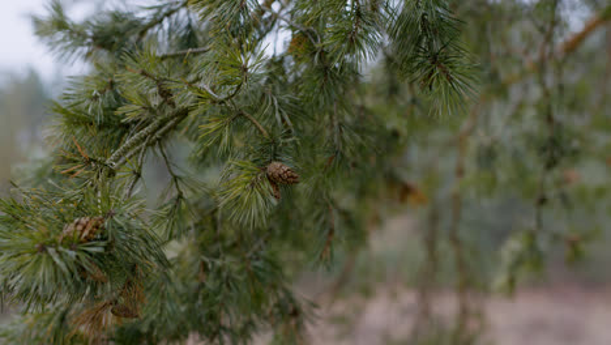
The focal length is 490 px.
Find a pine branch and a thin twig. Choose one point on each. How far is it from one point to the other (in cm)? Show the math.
Pine branch: pixel (146, 137), depth ≈ 52.3 cm
Thin twig: pixel (171, 170), depth ≈ 56.6 cm
Offset across the image ≈ 3.8 cm
Depth offset = 56.6 - 52.3 = 4.3 cm
Total distance = √(offset across the image² + depth offset²) = √(3.8² + 4.3²) = 5.7 cm
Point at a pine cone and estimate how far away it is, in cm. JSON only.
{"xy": [84, 229], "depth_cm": 41.4}
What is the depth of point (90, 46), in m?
0.679
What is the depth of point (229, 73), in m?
0.461
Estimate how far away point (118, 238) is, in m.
0.428
